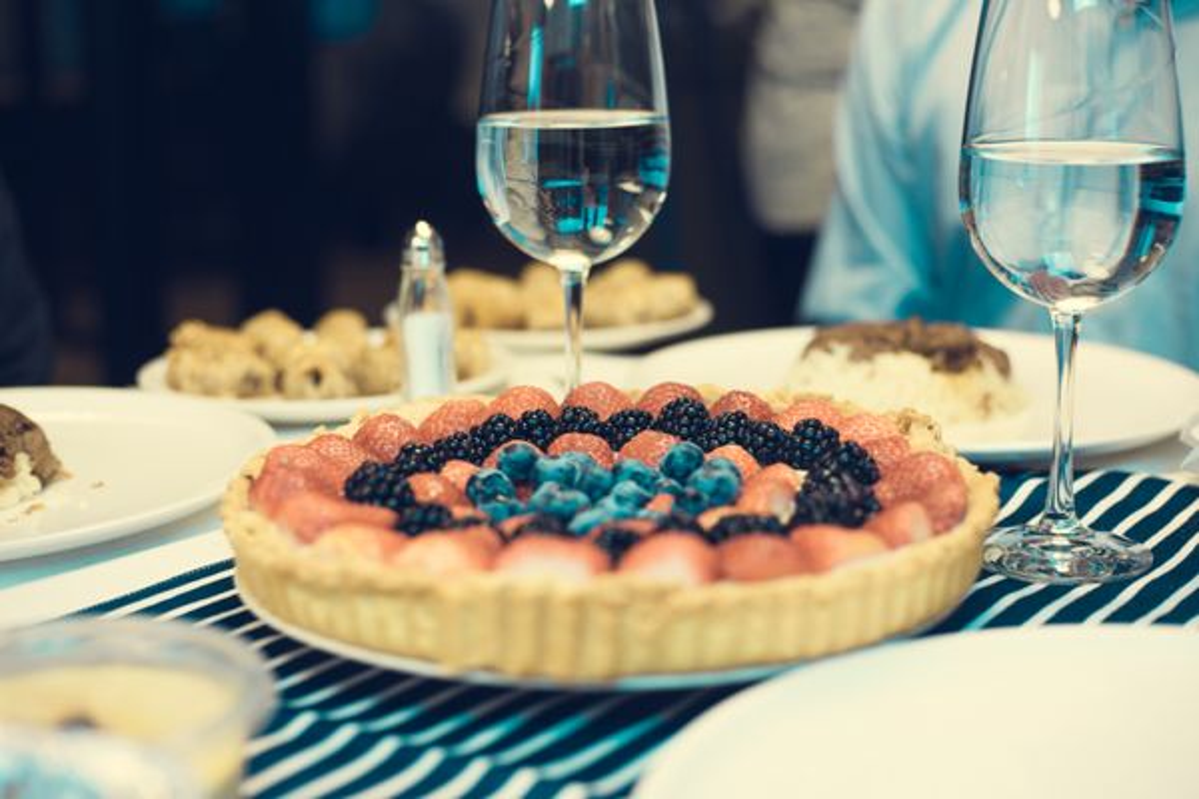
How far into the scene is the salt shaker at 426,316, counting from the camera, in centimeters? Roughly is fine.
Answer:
roughly 114 cm
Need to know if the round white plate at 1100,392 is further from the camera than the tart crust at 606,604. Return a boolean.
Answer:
true
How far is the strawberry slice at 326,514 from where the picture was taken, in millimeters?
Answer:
roughly 758 mm
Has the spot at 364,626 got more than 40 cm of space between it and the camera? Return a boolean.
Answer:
true
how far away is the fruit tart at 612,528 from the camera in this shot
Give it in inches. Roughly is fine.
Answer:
roughly 29 in
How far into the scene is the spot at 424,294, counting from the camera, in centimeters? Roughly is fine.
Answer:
roughly 116 cm
